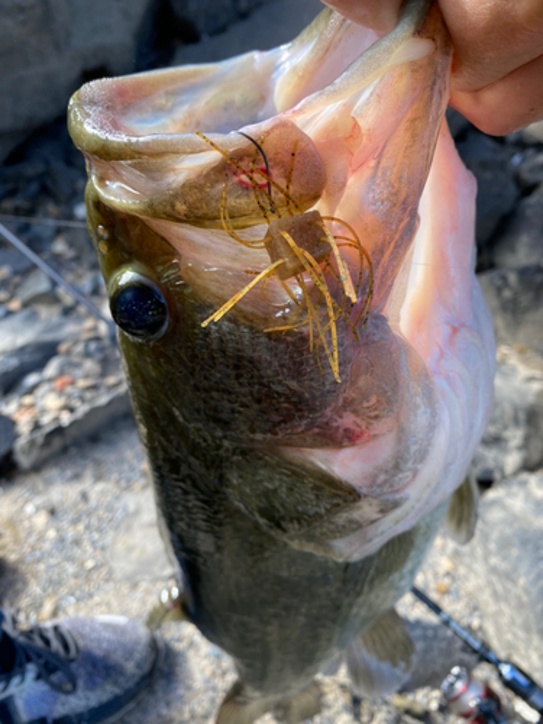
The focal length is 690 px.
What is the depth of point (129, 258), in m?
0.191
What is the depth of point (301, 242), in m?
0.162
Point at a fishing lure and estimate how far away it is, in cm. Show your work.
Location: (300, 255)
Edges: (199, 131), (358, 339)
Apparent size = √((358 - 199)² + (339 - 131)²) = 262 px
Actual size ≈ 6.2 cm
Depth = focal length · actual size / apparent size = 690 · 6.2 / 262 = 16.3 cm
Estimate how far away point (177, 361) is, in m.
0.203
